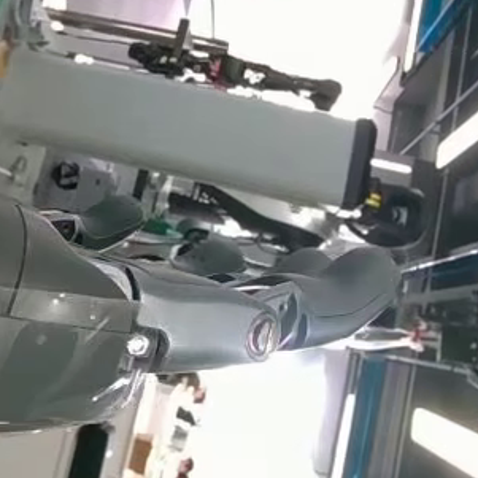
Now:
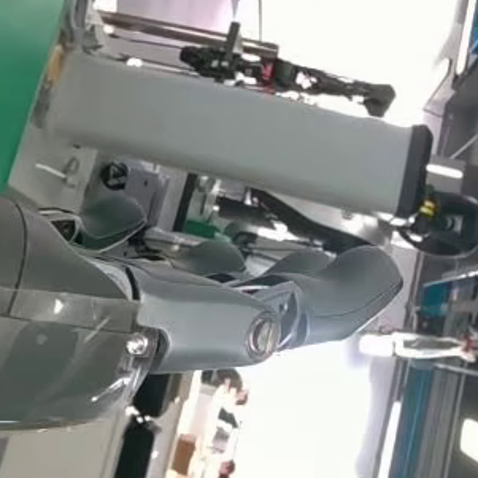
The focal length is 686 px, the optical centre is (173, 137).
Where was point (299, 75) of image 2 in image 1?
[247, 71]
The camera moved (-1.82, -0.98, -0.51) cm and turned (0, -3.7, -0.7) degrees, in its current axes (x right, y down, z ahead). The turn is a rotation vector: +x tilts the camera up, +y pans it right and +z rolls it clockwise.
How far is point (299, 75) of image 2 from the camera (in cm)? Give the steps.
Match in image 1: (247, 71)
Lens distortion: small
With the camera's turn undone = (247, 71) rotated by (0, 3.7, 0.7) degrees = (293, 72)
Disparity in x = 293 − 299 = -6 px, too small to triangulate
Estimated depth ≈ 202.3 cm
